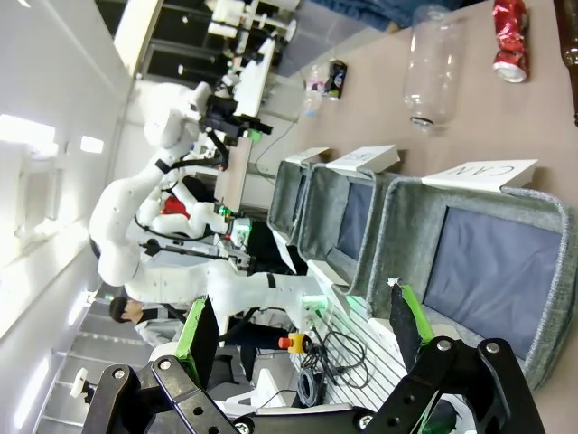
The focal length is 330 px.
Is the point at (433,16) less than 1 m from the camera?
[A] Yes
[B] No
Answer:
A
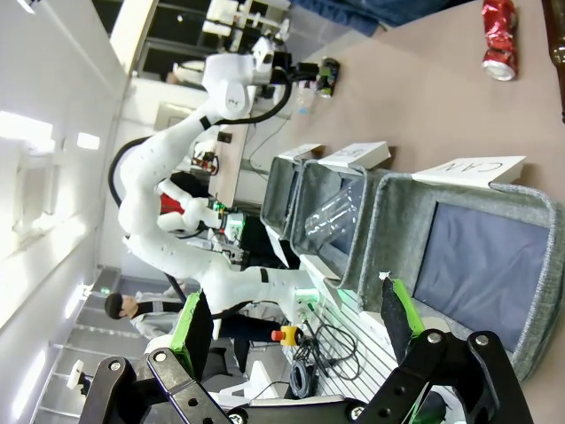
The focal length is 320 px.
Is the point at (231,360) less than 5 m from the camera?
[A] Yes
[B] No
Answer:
A
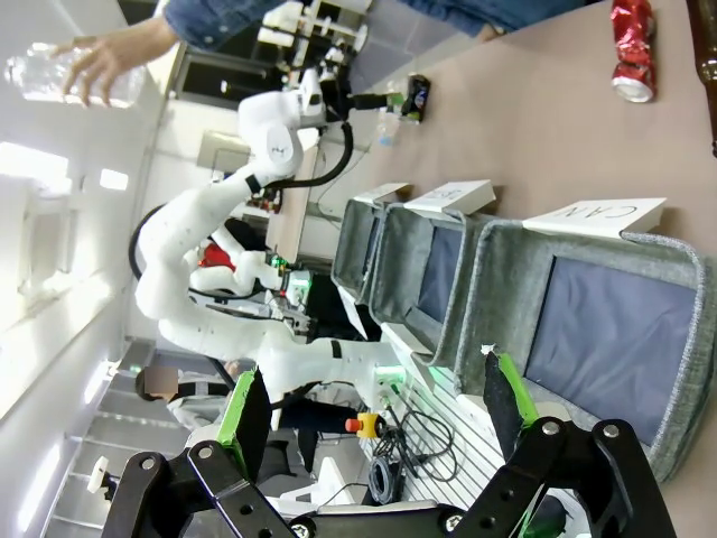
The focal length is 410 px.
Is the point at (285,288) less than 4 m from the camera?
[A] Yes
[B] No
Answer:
A
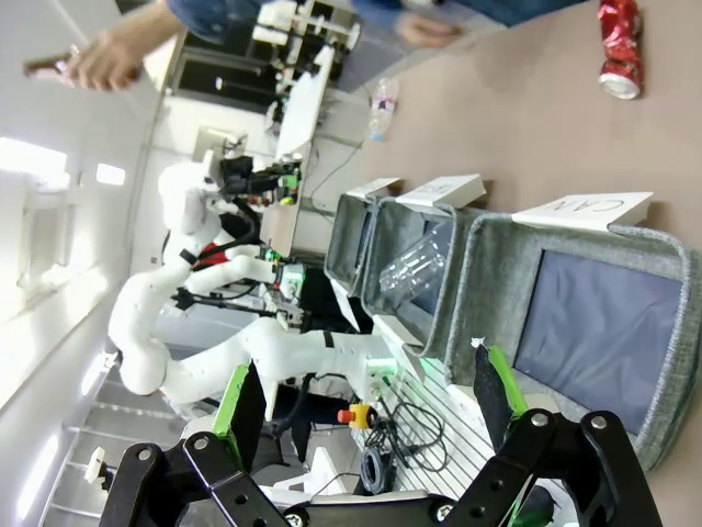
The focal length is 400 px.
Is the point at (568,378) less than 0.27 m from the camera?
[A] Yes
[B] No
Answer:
B
